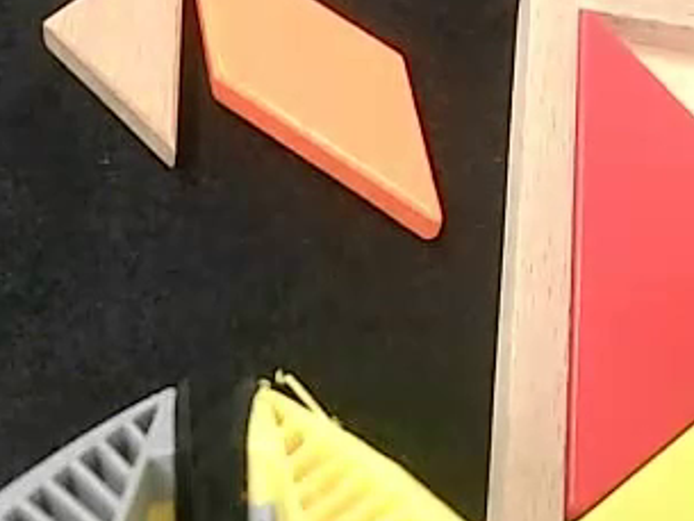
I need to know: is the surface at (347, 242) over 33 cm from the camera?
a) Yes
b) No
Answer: b
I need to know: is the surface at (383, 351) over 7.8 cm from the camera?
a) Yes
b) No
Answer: a
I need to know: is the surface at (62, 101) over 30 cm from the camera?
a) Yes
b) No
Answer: b
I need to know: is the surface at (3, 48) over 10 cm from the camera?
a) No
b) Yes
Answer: b
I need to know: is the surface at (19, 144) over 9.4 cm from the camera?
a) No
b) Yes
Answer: b
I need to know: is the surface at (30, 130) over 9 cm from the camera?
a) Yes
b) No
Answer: a
